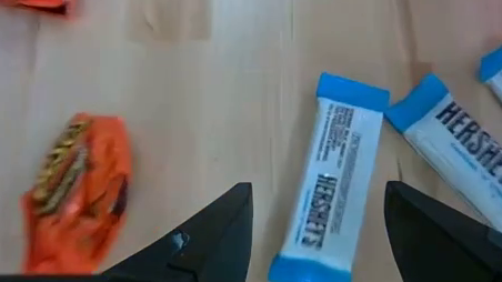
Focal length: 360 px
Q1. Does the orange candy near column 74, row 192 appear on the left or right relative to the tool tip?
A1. left

